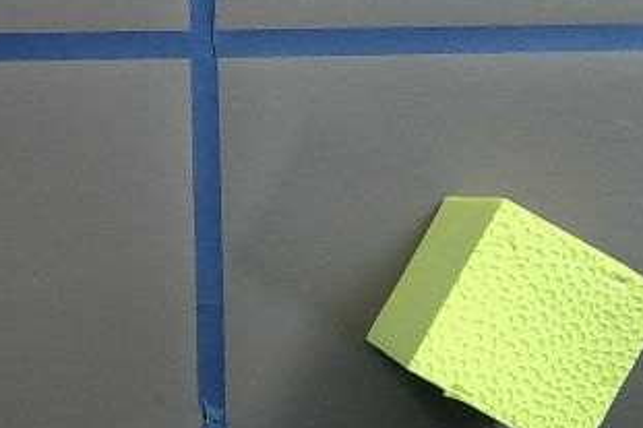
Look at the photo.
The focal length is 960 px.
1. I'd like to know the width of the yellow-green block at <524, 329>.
My estimate is 7.9 centimetres.
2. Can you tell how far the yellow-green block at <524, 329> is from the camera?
I'd say 29.0 centimetres.
